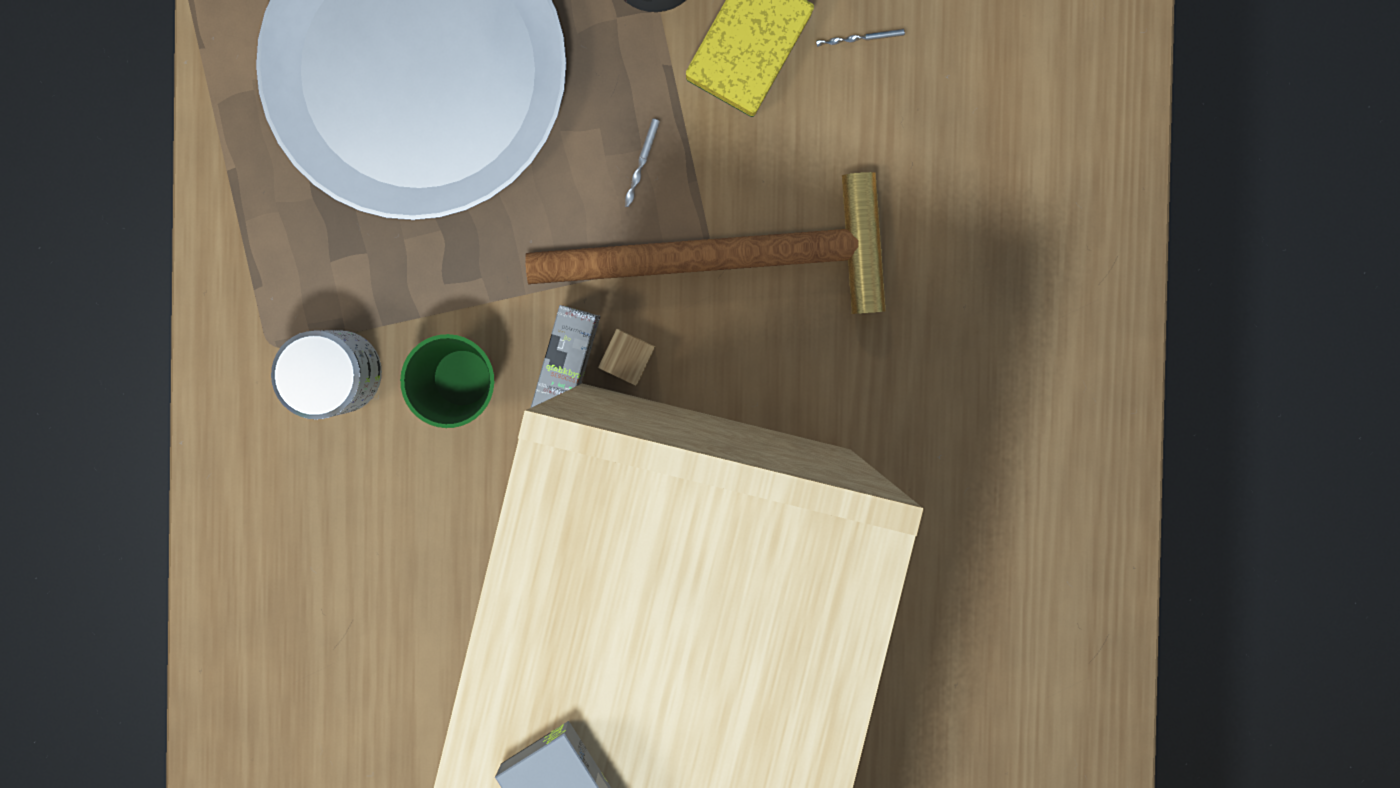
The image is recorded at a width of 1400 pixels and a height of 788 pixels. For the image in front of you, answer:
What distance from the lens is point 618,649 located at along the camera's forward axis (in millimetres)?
1178

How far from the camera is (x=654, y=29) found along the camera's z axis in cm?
173.3

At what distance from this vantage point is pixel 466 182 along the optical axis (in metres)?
1.725

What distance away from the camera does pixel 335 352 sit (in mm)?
1619

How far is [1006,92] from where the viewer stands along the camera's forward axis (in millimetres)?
1735

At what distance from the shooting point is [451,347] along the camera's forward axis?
170.4 cm

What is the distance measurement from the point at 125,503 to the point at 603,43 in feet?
3.137

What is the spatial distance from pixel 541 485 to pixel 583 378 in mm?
571

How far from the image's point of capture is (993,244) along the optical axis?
1.739 meters

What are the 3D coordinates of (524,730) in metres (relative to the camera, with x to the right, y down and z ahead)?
(-0.095, 0.182, 1.179)

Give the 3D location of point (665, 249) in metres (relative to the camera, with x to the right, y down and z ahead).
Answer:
(-0.027, -0.114, 1.715)

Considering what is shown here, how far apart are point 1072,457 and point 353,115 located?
0.635 metres

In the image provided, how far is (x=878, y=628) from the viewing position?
1177mm

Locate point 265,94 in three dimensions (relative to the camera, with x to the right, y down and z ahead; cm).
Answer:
(-33.7, -23.3, 169.2)

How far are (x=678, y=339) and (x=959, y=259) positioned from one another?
233mm

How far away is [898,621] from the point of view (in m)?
1.748

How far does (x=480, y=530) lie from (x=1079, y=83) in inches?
23.49

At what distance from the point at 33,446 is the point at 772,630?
144.7 cm
